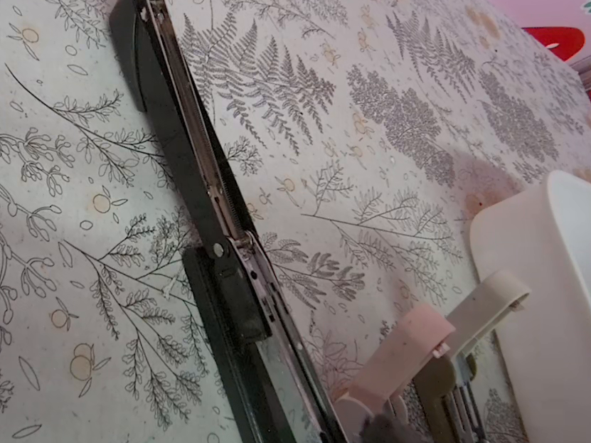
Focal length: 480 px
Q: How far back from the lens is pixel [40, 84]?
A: The depth is 20.5 centimeters.
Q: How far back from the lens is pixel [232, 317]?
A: The depth is 22.9 centimeters.
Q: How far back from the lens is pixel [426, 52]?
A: The depth is 54.1 centimeters.
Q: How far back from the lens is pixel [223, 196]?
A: The depth is 23.6 centimeters.
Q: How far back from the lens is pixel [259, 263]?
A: The depth is 23.7 centimeters.
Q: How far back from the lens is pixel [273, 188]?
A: The depth is 30.6 centimeters.
